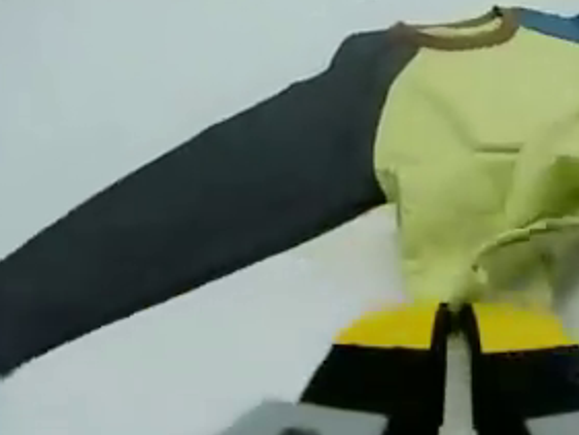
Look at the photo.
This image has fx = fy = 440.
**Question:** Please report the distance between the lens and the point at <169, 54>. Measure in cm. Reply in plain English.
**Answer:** From the lens, the point at <169, 54> is about 43.2 cm away.

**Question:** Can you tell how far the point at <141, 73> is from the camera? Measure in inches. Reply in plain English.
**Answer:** The point at <141, 73> has a depth from the camera of 16.4 in.

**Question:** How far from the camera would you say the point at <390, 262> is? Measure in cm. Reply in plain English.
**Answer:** The camera is separated from the point at <390, 262> by 23.5 cm.

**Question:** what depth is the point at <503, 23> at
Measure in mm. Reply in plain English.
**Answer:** Looking through the camera, the point at <503, 23> is about 363 mm away.

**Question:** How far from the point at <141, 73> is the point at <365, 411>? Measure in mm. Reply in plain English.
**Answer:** In the real scene, the point at <365, 411> and the point at <141, 73> are separated by 419 mm, point to point.

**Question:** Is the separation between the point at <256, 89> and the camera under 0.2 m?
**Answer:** No.

